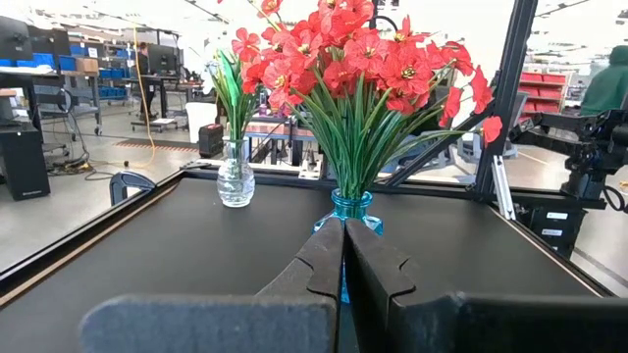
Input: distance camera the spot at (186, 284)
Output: From where the picture was taken, the spot at (186, 284) is about 15.7 in away.
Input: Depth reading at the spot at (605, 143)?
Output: The spot at (605, 143) has a depth from the camera of 28.0 in.
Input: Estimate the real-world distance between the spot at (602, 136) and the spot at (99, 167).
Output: The distance of the spot at (602, 136) from the spot at (99, 167) is about 173.4 in.
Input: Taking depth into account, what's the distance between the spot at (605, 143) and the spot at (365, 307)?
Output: The spot at (605, 143) and the spot at (365, 307) sit about 35.8 in from each other.
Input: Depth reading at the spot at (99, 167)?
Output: The distance from the camera to the spot at (99, 167) comes out to 146.7 in.
